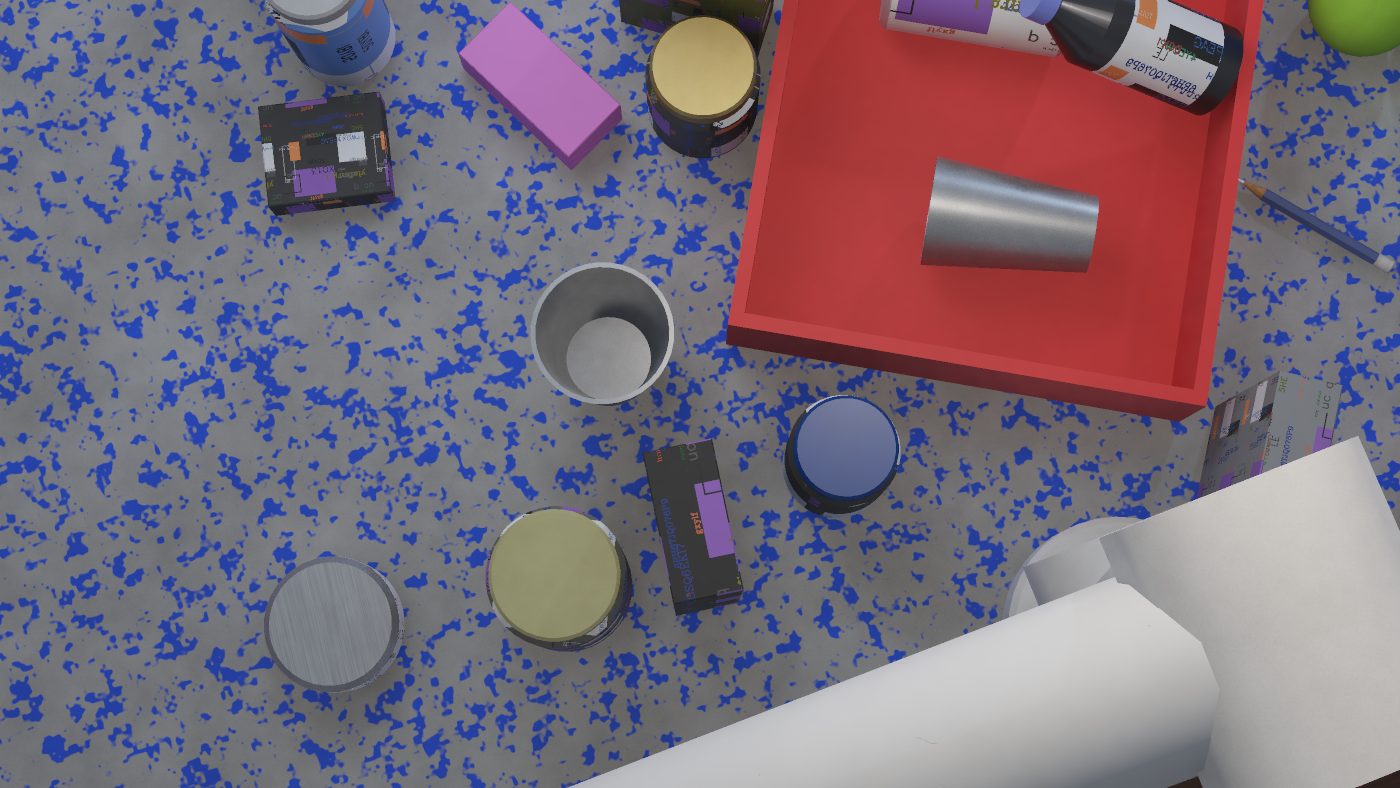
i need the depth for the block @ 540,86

139 cm.

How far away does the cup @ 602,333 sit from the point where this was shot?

140 cm.

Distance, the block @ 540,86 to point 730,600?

36 cm.

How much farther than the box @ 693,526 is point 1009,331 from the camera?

19 cm.

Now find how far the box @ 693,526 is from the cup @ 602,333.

23 cm.

